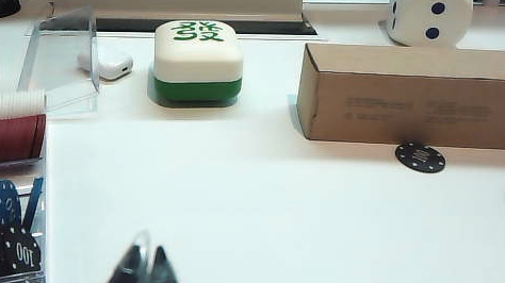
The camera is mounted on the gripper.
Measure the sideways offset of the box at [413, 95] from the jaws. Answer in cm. right 19.1 cm
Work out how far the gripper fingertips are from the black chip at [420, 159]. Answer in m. about 0.368 m
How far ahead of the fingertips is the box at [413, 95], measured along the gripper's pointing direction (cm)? about 28.2 cm
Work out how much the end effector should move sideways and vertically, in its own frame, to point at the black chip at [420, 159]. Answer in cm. right 19.6 cm and down 17.9 cm
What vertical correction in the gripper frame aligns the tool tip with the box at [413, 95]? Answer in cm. down 13.3 cm
